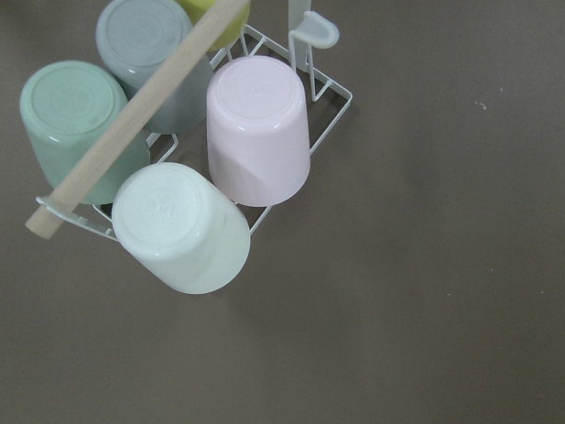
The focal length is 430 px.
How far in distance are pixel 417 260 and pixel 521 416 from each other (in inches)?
6.12

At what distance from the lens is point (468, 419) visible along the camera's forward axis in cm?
35.7

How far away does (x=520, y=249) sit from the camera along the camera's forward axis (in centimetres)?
38.6

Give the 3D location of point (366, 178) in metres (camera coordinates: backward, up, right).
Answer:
(-0.397, 0.031, 0.078)

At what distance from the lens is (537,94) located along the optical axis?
1.365 feet

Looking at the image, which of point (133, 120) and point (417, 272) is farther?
point (417, 272)

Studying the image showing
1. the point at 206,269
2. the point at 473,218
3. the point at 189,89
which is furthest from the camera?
the point at 473,218

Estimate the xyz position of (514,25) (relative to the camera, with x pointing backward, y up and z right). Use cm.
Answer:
(-43.1, 18.8, 23.3)

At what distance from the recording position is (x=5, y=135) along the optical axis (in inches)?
15.66

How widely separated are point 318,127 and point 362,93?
0.182 feet

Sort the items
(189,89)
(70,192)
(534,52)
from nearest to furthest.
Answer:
(70,192) → (189,89) → (534,52)

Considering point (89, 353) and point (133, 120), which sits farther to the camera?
point (89, 353)

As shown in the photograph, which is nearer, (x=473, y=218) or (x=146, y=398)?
(x=146, y=398)

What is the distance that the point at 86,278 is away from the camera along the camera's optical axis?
37.4cm

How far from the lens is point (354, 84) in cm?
41.4

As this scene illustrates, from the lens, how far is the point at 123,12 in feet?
0.814

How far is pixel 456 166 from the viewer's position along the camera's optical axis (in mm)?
400

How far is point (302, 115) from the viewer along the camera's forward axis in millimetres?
247

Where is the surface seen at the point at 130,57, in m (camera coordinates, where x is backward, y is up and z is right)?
(-0.243, 0.088, -0.086)

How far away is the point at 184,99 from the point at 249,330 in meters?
0.199

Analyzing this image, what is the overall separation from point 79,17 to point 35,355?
1.055 feet

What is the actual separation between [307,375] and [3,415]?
257 millimetres

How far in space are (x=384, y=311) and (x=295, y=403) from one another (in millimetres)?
109
